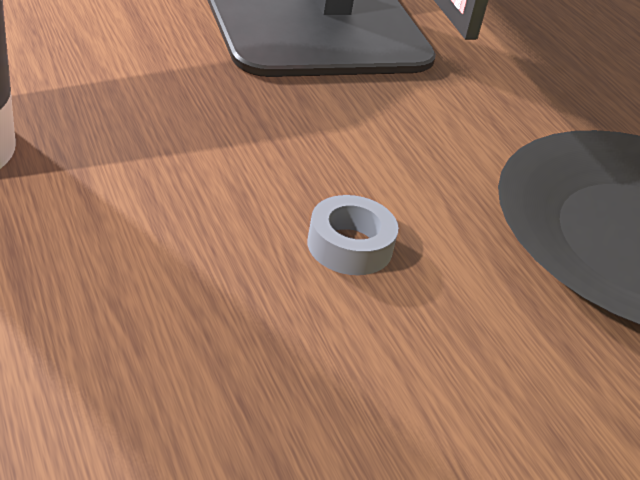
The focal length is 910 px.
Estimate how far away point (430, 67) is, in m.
0.738
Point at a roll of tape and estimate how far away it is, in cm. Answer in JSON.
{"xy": [349, 250], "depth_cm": 52.4}
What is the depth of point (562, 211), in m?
0.608
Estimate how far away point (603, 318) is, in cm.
53.7
